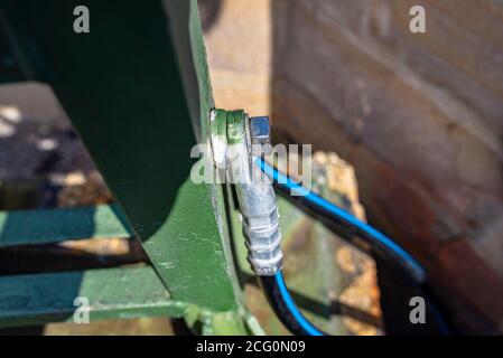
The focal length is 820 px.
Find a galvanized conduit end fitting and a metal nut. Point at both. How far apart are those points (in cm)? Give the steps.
Galvanized conduit end fitting: pixel (250, 185), depth ≈ 40.0 cm
Metal nut: pixel (260, 135), depth ≈ 37.7 cm
Gap in the image plane ≈ 2.3 cm
Depth gap = 40.0 - 37.7 = 2.3 cm
Total distance = √(gap in the image plane² + depth gap²) = √(2.3² + 2.3²) = 3.3 cm
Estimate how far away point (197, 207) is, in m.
0.39
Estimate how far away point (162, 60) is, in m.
0.30
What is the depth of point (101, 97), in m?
0.32
